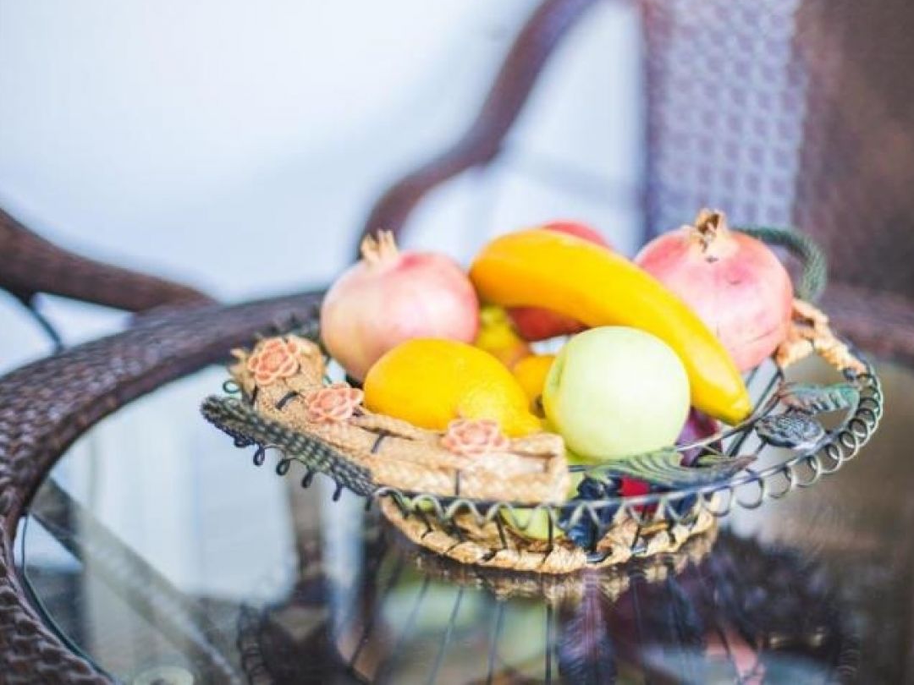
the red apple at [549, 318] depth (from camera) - 93 cm
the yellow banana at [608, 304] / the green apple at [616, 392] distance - 9 cm
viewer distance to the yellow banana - 86 cm
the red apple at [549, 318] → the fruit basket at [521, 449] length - 19 cm
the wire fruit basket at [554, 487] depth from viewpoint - 74 cm
